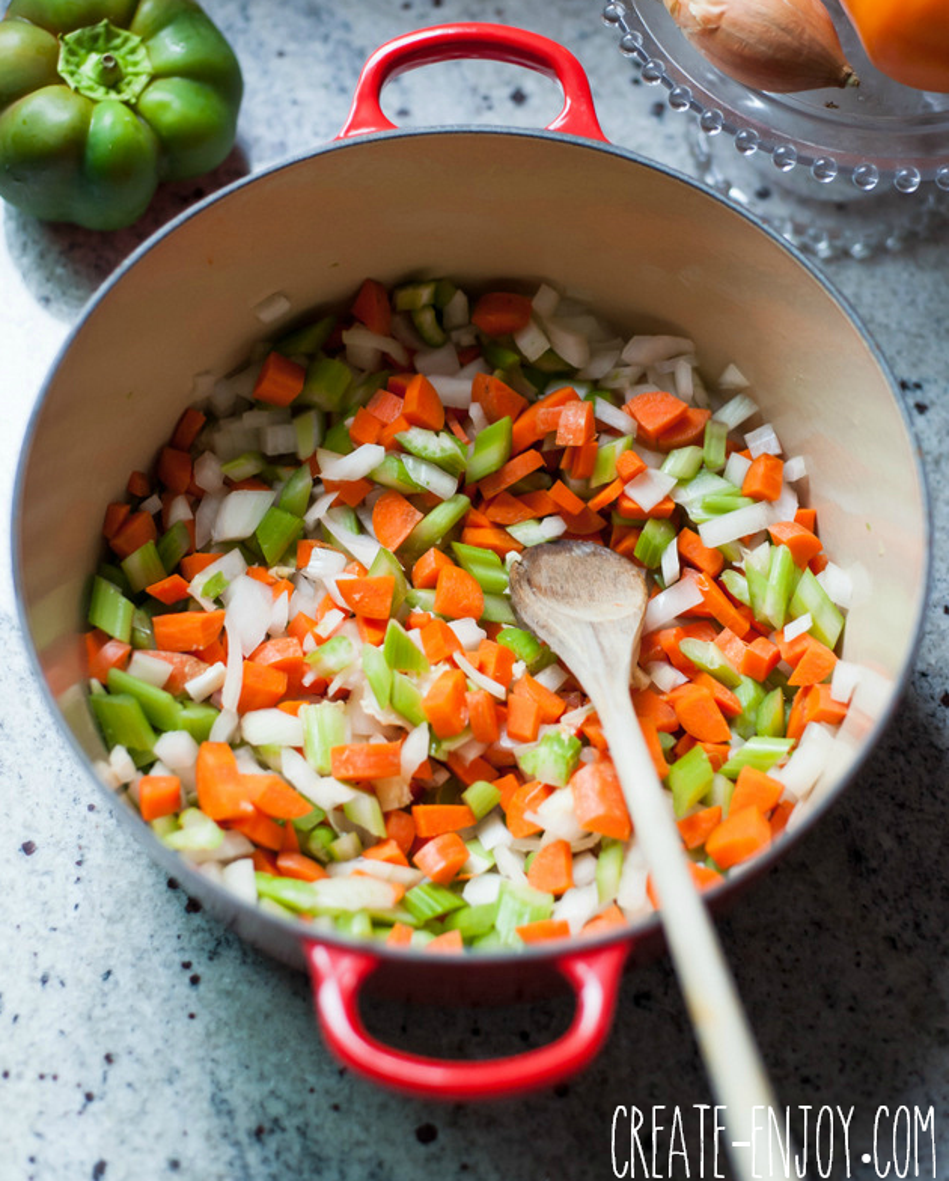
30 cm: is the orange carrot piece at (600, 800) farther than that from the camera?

yes

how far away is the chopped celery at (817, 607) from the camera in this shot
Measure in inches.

18.6 in from the camera.

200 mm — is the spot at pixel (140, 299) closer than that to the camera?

no

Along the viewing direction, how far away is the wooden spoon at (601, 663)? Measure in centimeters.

Somewhere near 45.9 cm.

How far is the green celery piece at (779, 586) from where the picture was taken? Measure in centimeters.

Maybe 47.6 cm.

